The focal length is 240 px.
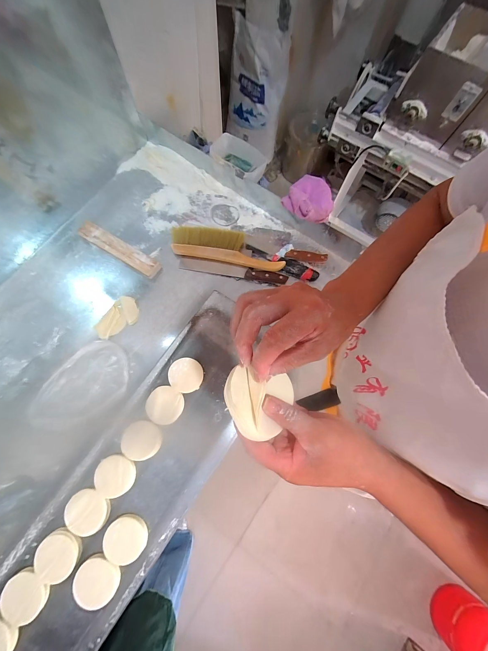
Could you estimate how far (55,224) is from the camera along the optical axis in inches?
28.63

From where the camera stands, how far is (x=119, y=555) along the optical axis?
504 mm

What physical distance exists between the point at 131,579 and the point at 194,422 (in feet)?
1.126

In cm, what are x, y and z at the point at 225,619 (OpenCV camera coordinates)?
(-10.9, 158.2, 129.1)

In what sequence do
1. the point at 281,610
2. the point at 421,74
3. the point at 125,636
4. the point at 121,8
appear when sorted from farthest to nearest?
1. the point at 281,610
2. the point at 421,74
3. the point at 125,636
4. the point at 121,8

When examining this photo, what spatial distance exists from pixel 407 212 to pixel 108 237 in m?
0.744

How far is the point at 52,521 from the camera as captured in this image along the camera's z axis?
53.7 centimetres

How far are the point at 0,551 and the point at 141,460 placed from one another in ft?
1.196

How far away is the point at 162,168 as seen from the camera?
2.666 ft

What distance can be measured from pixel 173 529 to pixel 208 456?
0.539 ft

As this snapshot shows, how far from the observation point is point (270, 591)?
4.230 ft

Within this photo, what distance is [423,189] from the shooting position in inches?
48.45

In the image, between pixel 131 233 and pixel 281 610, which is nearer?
pixel 131 233

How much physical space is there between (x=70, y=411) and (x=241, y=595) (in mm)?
1503

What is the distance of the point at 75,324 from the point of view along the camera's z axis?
682mm

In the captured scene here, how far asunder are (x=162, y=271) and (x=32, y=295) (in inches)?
15.01

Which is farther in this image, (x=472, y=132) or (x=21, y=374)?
(x=472, y=132)

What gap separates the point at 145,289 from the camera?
0.708 meters

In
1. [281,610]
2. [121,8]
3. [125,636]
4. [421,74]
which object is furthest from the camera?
[281,610]

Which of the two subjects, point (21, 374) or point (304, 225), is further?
point (304, 225)

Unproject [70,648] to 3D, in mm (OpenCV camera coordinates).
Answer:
(-362, 668, 489)

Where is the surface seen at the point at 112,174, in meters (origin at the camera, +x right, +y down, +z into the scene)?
(-0.433, -0.492, 0.766)

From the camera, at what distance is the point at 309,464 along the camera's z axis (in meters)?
0.241
